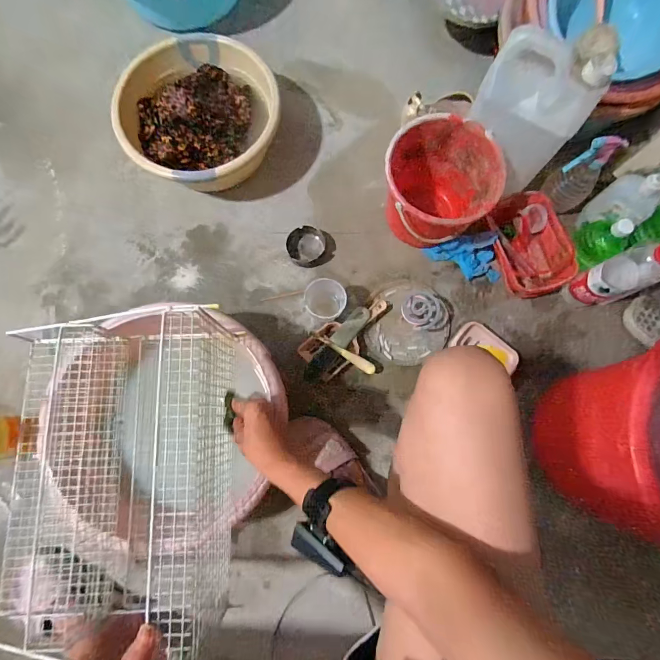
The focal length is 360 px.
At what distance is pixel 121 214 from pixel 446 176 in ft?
2.178

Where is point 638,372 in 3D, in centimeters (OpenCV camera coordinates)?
(37.9, 5.3, 44.6)

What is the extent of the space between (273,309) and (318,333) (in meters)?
0.104

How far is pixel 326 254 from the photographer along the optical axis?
0.767 m

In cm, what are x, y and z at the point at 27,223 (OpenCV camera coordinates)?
(-63.0, -22.0, 76.3)

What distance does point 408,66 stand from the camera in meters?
0.848

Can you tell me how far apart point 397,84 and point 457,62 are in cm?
13.1

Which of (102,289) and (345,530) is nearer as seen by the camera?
(345,530)

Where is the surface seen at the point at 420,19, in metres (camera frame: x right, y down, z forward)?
(0.190, -0.647, 0.800)

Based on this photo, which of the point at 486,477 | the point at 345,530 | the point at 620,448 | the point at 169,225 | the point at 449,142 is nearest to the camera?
the point at 486,477

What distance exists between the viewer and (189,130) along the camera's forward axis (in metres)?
0.738

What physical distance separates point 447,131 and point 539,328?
42.5 centimetres

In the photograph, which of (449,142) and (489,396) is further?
(449,142)

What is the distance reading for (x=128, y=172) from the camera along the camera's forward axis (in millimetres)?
779

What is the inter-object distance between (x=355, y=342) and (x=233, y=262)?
0.973 ft

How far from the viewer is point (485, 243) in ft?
2.393

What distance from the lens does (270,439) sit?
43.0 cm

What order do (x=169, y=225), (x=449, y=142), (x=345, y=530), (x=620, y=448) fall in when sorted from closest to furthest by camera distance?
1. (x=345, y=530)
2. (x=620, y=448)
3. (x=449, y=142)
4. (x=169, y=225)

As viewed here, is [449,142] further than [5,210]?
No

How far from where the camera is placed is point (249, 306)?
27.99 inches

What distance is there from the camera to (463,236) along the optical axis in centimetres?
73.2

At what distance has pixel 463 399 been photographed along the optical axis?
0.318 metres

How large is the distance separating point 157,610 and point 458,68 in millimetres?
1074
